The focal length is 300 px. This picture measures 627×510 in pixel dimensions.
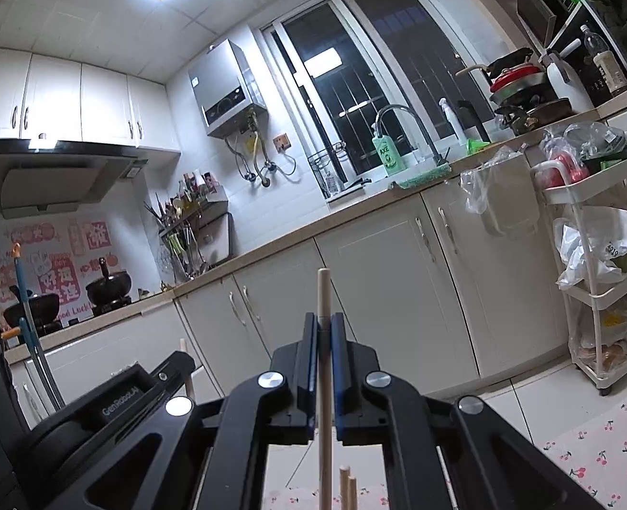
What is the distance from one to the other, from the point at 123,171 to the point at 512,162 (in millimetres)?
1774

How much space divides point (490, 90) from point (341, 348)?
54.08 inches

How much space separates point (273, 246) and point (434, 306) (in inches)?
22.96

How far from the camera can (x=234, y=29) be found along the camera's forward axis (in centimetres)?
153.5

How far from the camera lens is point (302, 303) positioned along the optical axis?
103.3 cm

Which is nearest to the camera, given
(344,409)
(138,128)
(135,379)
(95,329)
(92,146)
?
(344,409)

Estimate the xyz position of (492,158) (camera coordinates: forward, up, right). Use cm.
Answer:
(71.0, 28.0, 51.9)

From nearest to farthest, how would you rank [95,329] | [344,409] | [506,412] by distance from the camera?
1. [344,409]
2. [506,412]
3. [95,329]

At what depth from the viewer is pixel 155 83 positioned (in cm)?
171.5

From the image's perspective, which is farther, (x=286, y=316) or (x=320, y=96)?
(x=320, y=96)

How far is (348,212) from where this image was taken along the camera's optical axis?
0.924 meters

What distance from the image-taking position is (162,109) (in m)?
1.731

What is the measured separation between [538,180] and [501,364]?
62.3 cm

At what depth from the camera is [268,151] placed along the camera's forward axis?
1582 mm

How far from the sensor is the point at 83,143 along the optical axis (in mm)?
1007

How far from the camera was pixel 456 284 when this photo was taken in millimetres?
827

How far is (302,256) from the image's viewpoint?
100.7 cm

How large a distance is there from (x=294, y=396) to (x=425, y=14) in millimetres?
2003

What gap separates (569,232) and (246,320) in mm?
1140

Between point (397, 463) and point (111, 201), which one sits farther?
point (111, 201)

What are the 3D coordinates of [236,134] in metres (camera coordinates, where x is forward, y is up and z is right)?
(1.606, 0.713, -0.463)

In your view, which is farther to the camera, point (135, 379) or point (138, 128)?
point (138, 128)

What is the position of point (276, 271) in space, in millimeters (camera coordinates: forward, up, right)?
(1050, -60, -134)
